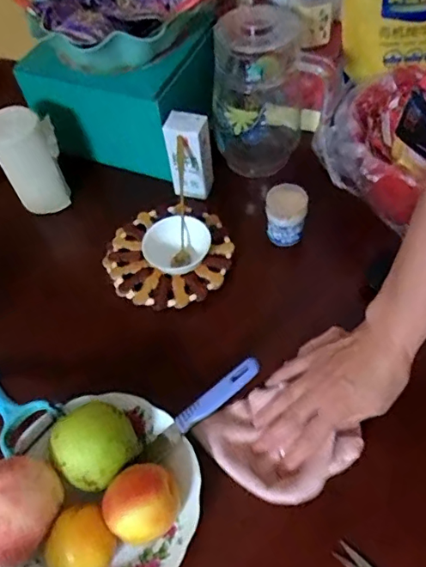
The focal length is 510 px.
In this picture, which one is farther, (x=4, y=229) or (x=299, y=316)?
(x=4, y=229)

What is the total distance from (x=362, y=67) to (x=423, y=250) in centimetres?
38.0

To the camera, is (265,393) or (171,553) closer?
(171,553)

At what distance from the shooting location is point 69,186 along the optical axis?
77.2 cm

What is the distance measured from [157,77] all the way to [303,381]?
439mm

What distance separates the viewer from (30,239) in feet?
2.52

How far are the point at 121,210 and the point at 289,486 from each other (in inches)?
19.52

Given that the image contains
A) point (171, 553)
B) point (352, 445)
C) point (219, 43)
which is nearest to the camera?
point (171, 553)

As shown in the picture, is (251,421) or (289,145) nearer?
(251,421)

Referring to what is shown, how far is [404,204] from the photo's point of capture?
0.64 m

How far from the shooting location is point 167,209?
0.72 meters

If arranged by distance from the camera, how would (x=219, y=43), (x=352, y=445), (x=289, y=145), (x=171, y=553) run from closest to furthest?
1. (x=171, y=553)
2. (x=352, y=445)
3. (x=219, y=43)
4. (x=289, y=145)

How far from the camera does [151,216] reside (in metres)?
0.71

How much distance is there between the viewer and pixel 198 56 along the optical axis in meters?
0.70

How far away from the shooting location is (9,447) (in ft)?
1.66

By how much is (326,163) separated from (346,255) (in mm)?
129

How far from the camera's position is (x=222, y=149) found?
73.4 cm

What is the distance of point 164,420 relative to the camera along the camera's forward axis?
1.709 feet

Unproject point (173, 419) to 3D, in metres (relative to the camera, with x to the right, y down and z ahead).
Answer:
(-0.041, 0.138, 0.516)

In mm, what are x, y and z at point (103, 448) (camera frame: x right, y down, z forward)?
(-100, 150, 462)

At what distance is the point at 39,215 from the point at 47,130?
143 millimetres

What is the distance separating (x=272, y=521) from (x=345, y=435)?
110mm

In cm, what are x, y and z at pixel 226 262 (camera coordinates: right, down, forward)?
(1.7, -2.7, 65.3)
